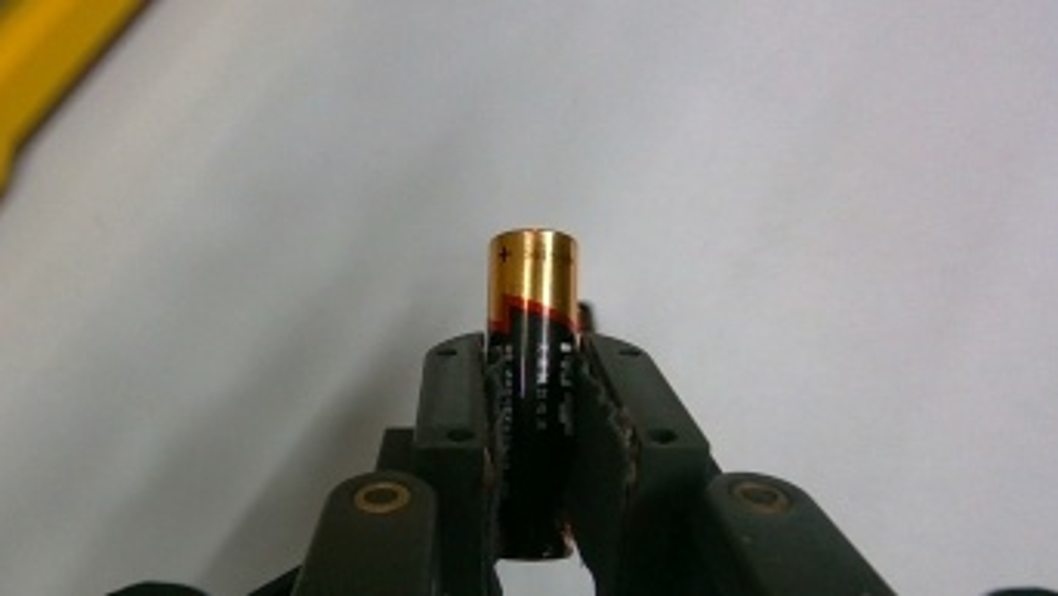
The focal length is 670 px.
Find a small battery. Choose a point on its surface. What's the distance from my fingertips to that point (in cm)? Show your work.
Where the fingertips would meet: pixel (525, 415), depth ≈ 11.4 cm
Small battery: pixel (535, 254), depth ≈ 9.0 cm
Ahead = object depth - fingertip depth = 9.0 - 11.4 = -2.4 cm
Right of the fingertips ≈ -0.1 cm
Down from the fingertips ≈ -2.3 cm
Total distance = √(ahead² + right² + down²) = √((-2.4)² + (-0.1)² + (-2.3)²) = 3.3 cm
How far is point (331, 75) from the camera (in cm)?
18.0
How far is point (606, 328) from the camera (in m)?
0.17
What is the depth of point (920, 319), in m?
0.17
